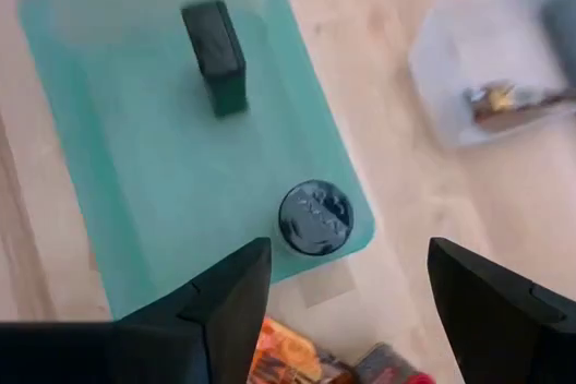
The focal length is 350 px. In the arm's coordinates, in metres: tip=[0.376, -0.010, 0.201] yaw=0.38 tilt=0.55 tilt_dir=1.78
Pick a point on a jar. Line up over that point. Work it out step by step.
Jar: at (314, 218)
Spot straight below the gripper: (317, 251)
Gap right in the picture ≈ -0.002 m
Gap up in the picture ≈ 0.018 m
Picture right, in the arm's axes = (cos(yaw), sin(yaw)) = (cos(0.38), sin(0.38)) = (0.929, 0.371)
Picture up, in the arm's axes = (-sin(yaw), cos(yaw)) = (-0.371, 0.929)
Move = gap right * picture right + gap up * picture up = -0.002 * (0.929, 0.371) + 0.018 * (-0.371, 0.929) = (-0.009, 0.016) m
Goal = tip + move = (0.376, -0.010) + (-0.009, 0.016) = (0.367, 0.006) m
Distance to move = sqrt((-0.009)^2 + 0.016^2) = 0.018 m
Lined up to begin with (within 0.02 m)? 0.018 < 0.02, so yes
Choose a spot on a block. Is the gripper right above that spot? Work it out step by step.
Block: at (215, 55)
Spot straight below the gripper: (317, 251)
Gap right in the picture ≈ -0.068 m
Gap up in the picture ≈ 0.131 m
Picture right, in the arm's axes = (cos(yaw), sin(yaw)) = (cos(0.38), sin(0.38)) = (0.929, 0.371)
Picture up, in the arm's axes = (-sin(yaw), cos(yaw)) = (-0.371, 0.929)
Move = gap right * picture right + gap up * picture up = -0.068 * (0.929, 0.371) + 0.131 * (-0.371, 0.929) = (-0.112, 0.096) m
Goal = tip + move = (0.376, -0.010) + (-0.112, 0.096) = (0.264, 0.086) m
Distance to move = sqrt((-0.112)^2 + 0.096^2) = 0.148 m
Lined up (within 0.02 m)? 0.148 >= 0.02, so no
